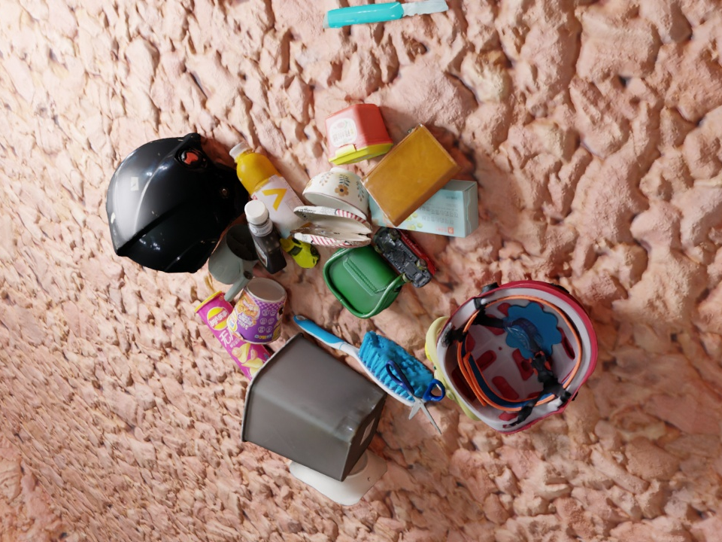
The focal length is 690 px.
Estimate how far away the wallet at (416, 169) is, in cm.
103.3
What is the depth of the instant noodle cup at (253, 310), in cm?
136.6
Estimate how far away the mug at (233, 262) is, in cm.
134.2
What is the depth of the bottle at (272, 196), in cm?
123.6
